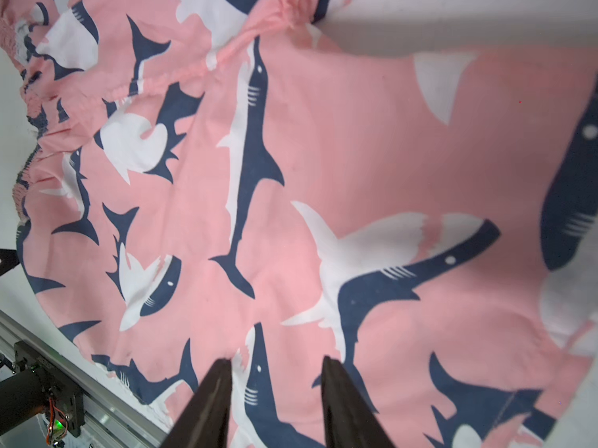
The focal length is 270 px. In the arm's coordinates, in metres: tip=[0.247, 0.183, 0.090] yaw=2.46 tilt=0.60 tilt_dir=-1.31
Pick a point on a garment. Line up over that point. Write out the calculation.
Garment: at (281, 201)
Spot straight below the gripper: (334, 295)
Error right in the picture ≈ -0.037 m
Error up in the picture ≈ 0.054 m
Picture right, in the arm's axes = (cos(yaw), sin(yaw)) = (cos(2.46), sin(2.46)) = (-0.777, 0.630)
Picture up, in the arm's axes = (-sin(yaw), cos(yaw)) = (-0.630, -0.777)
Move = error right × picture right + error up × picture up = -0.037 × (-0.777, 0.630) + 0.054 × (-0.630, -0.777) = (-0.005, -0.065) m
Target = tip + move = (0.247, 0.183) + (-0.005, -0.065) = (0.242, 0.118) m
Distance to move = √((-0.005)² + (-0.065)²) = 0.065 m
Lined up before moving (within 0.02 m)? 0.065 ≥ 0.02, so no
